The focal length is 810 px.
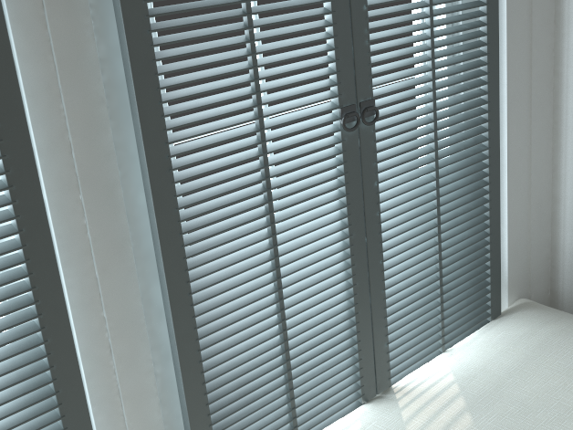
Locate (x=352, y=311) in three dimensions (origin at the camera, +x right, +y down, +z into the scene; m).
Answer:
(0.13, 0.18, 1.54)

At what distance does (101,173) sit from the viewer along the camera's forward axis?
1.19 m

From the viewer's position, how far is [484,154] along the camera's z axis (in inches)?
67.9

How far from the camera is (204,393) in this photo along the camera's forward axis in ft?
4.34

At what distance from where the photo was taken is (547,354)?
162cm

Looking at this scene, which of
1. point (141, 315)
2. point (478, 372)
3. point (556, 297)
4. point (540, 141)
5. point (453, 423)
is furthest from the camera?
point (556, 297)

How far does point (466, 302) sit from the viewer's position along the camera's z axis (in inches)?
70.2

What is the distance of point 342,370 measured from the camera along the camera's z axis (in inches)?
60.5

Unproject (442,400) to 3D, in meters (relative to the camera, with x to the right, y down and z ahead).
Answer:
(0.30, 0.35, 1.52)

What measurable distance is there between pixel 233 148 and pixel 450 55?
1.78 feet

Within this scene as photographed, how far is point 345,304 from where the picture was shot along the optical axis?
1.52 metres

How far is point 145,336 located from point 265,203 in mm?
284

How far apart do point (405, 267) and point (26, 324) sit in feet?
2.53

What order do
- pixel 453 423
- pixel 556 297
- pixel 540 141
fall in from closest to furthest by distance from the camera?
pixel 453 423 < pixel 540 141 < pixel 556 297

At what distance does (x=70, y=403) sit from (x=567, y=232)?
1292mm

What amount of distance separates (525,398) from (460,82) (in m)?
0.63

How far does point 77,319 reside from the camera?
3.97 feet

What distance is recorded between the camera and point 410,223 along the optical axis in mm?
1606

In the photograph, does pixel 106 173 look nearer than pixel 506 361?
Yes

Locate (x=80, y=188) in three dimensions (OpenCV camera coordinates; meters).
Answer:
(-0.29, -0.04, 1.17)

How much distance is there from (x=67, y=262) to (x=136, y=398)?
265 millimetres

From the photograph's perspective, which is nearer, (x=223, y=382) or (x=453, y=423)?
(x=223, y=382)

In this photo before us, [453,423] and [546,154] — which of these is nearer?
[453,423]
